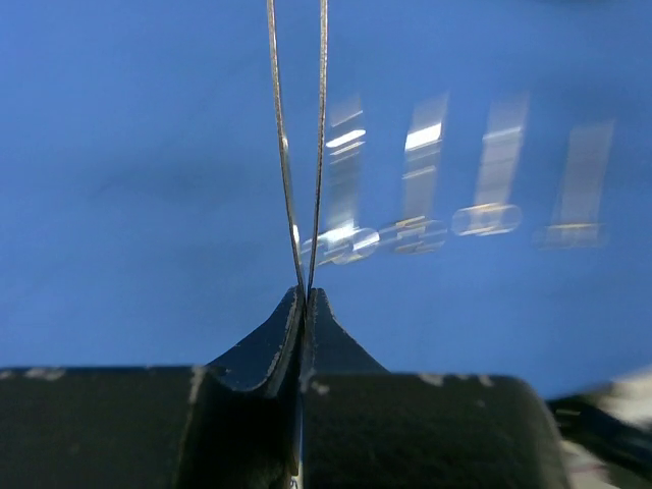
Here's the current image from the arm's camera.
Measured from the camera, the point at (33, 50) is 232 millimetres away.
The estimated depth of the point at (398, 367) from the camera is 402 millimetres.
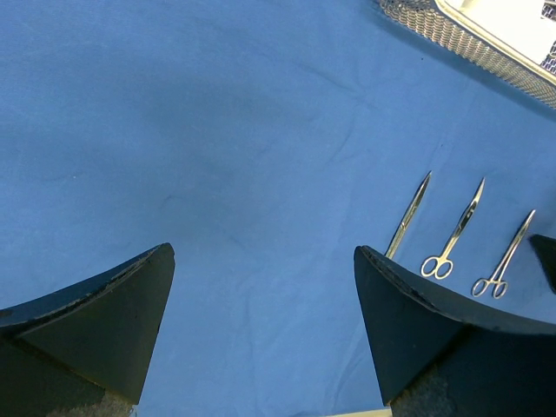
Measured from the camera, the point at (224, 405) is 374 millimetres away.
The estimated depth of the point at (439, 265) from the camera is 423 millimetres.
